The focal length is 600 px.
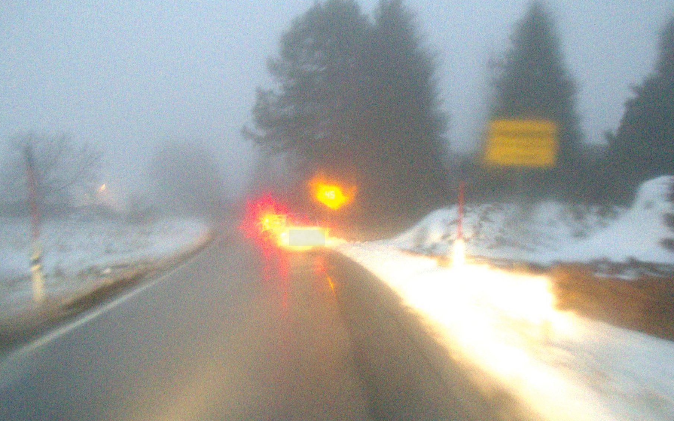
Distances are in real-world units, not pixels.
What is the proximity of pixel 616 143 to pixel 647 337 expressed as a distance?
25985mm

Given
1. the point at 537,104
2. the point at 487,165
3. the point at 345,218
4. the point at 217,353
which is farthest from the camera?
the point at 345,218

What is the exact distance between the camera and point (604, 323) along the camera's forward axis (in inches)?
264

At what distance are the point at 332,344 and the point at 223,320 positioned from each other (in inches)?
85.0

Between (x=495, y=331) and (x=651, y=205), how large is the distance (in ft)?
26.0

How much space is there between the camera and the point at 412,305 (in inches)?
394

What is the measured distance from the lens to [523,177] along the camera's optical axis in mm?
26948

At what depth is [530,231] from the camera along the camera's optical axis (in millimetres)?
21126

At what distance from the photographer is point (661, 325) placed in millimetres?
7390

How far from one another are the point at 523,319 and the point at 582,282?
912 mm

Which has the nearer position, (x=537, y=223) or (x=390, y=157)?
(x=537, y=223)

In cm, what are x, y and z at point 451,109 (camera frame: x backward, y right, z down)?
(-802, 153, -127)

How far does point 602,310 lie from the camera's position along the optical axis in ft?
24.0

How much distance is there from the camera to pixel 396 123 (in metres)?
27.3

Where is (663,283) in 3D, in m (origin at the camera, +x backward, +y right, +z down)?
(-7.56, 4.10, 0.87)

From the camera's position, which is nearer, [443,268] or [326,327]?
[326,327]

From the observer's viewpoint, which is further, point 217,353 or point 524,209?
point 524,209

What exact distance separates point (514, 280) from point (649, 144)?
83.2ft

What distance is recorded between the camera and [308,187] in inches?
1417

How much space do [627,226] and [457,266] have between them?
15.2 feet

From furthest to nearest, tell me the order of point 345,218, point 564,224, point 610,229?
1. point 345,218
2. point 564,224
3. point 610,229

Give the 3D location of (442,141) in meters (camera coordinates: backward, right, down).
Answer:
(-8.09, 1.41, -0.88)

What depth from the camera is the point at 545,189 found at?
26572 millimetres
